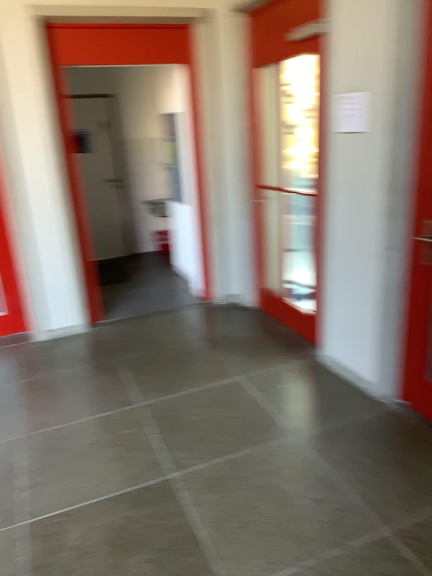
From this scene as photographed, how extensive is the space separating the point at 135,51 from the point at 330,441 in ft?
10.5

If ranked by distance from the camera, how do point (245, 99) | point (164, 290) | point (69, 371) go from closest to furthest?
point (69, 371)
point (245, 99)
point (164, 290)

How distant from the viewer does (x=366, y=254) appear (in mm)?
2580

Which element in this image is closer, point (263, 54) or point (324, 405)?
point (324, 405)

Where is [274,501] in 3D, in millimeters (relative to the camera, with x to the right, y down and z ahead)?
(258, 956, 2072)

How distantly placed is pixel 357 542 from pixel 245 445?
73 centimetres

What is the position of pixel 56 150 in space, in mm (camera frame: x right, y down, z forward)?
(-1238, -1021, 3721)

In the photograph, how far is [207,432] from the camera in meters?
2.57

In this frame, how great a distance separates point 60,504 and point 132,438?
1.69ft

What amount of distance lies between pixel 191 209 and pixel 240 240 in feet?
1.84

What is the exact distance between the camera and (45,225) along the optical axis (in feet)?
12.4

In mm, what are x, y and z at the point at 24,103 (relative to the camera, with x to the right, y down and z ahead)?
(-1399, -1310, 3508)

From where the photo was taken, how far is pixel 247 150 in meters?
3.73

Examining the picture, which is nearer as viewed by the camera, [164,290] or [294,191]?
[294,191]

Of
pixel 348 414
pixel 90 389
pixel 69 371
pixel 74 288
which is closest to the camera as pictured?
pixel 348 414

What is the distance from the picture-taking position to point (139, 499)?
6.99 ft

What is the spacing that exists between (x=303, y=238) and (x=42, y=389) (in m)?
1.98

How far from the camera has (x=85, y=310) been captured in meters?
4.13

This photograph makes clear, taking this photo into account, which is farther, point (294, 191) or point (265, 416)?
point (294, 191)

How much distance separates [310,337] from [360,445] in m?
0.96

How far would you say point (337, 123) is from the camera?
2.57 metres

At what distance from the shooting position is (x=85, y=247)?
412 centimetres

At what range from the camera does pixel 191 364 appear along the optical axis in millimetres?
3332
